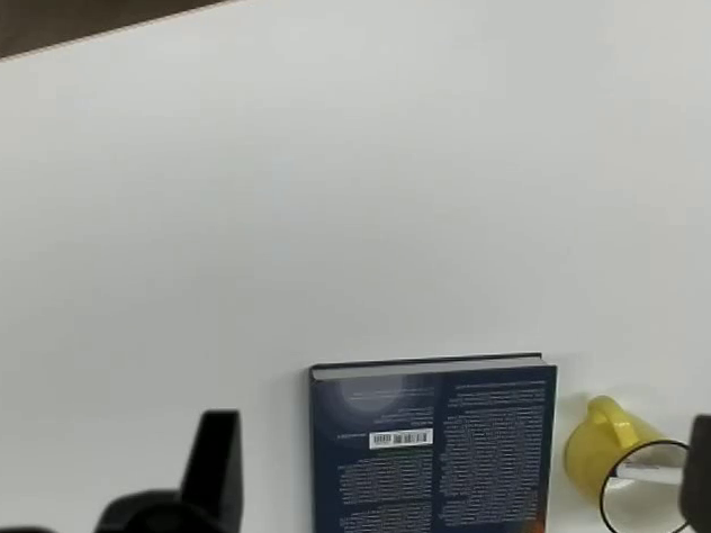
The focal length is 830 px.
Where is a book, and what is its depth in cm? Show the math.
Location: (432, 499)
Endpoints: (310, 491), (548, 483)
Apparent size = √((548 - 310)² + (491 - 483)²) = 238 px
True size ≈ 21.1 cm
Depth = focal length × true size / apparent size = 830 × 21.1 / 238 = 73.6 cm
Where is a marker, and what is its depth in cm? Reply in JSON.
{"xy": [647, 475], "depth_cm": 70.9}
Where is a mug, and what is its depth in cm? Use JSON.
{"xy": [588, 459], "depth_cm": 70.3}
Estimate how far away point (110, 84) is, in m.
0.623
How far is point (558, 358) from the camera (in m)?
0.740
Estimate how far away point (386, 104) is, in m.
0.653
